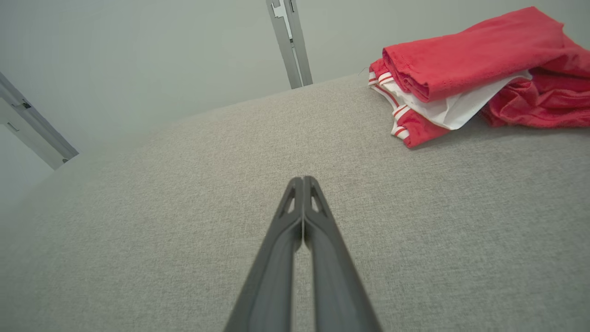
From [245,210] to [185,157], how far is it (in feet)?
0.55

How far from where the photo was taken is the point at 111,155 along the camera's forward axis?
445 millimetres

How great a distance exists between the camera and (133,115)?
847 mm

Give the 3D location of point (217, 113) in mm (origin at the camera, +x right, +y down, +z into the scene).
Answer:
(-156, -104, 461)

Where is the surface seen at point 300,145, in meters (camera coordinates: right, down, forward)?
(0.008, -0.024, 0.282)

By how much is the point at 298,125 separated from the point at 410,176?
0.17 m

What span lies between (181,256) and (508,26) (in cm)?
41.4

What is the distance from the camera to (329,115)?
1.048ft

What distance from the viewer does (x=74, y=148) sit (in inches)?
37.21

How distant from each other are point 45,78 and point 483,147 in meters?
1.23

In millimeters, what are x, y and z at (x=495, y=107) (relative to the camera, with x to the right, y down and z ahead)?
(184, -52, 202)

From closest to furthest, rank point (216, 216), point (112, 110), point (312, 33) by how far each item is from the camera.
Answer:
point (216, 216), point (312, 33), point (112, 110)

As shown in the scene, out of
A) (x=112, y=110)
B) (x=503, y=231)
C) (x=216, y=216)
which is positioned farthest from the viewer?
(x=112, y=110)

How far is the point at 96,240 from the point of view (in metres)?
0.26

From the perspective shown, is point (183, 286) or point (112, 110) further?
point (112, 110)

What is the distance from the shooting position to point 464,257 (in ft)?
0.51

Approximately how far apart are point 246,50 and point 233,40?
0.152 feet

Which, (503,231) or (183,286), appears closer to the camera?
(503,231)

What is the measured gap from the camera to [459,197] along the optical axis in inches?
7.21

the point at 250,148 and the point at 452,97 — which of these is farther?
the point at 250,148

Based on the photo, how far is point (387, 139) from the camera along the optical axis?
0.25m

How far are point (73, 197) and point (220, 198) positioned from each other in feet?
0.96

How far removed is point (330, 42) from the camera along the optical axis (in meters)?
0.68
